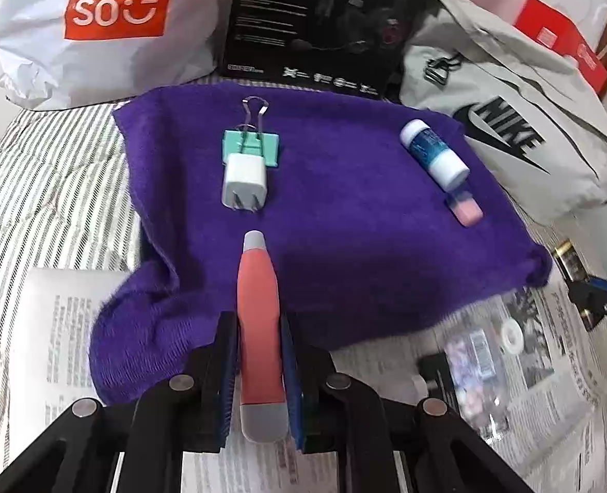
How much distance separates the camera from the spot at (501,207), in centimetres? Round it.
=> The spot at (501,207) sits 28 centimetres from the camera.
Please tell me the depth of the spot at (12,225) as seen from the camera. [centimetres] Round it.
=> In this image, the depth of the spot at (12,225) is roughly 16 centimetres.
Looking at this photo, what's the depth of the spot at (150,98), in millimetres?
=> The estimated depth of the spot at (150,98) from the camera is 212 millimetres.
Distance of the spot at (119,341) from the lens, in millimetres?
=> From the viewpoint of this photo, the spot at (119,341) is 115 millimetres away.
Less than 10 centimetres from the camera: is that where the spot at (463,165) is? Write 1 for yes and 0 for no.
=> 0
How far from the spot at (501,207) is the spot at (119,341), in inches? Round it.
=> The estimated distance from the spot at (501,207) to the spot at (119,341) is 13 inches.
